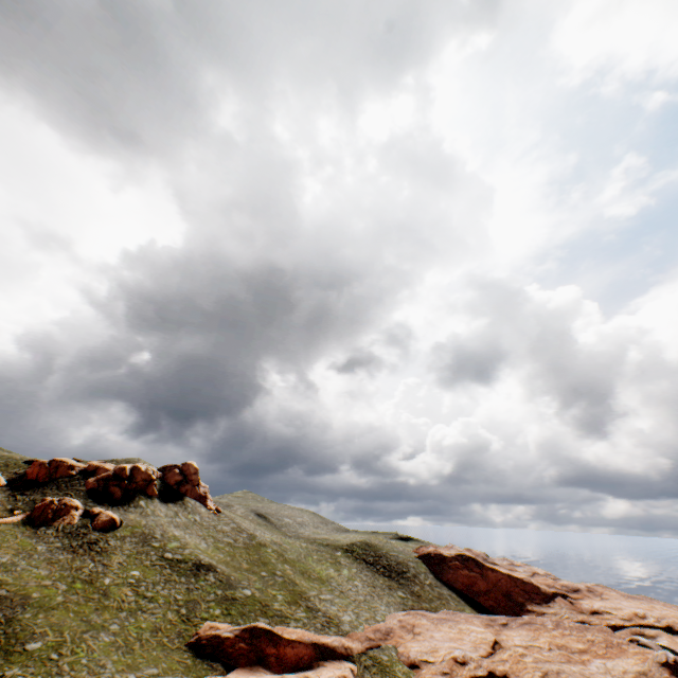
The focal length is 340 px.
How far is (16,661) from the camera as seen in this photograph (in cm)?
2739

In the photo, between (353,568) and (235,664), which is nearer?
(235,664)

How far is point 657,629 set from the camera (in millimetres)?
49125

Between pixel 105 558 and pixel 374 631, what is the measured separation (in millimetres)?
36261

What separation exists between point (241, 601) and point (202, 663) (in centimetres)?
1077

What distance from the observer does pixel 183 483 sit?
70.0 metres

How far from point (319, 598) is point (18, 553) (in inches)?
1523

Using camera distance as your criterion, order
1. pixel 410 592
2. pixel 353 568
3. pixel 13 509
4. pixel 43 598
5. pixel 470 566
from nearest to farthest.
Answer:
pixel 43 598 → pixel 13 509 → pixel 410 592 → pixel 353 568 → pixel 470 566

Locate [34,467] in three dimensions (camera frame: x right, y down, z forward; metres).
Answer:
(-54.47, 23.02, 60.62)

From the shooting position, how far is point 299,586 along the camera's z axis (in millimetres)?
51375

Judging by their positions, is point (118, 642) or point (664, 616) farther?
point (664, 616)

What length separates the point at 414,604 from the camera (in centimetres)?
5528

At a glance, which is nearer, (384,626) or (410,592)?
(384,626)

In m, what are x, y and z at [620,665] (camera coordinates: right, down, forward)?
(33.71, 39.17, 40.62)

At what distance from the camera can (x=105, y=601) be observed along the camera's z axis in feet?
123

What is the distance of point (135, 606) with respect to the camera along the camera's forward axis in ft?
125

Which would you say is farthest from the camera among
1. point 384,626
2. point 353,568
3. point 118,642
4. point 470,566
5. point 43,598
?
point 470,566

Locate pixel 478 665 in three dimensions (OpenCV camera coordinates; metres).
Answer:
(14.99, 35.16, 36.47)

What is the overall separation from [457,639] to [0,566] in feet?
181

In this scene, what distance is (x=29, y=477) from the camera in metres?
59.5

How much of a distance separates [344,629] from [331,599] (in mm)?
6925

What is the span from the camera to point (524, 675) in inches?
1351

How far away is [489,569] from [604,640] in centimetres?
2211
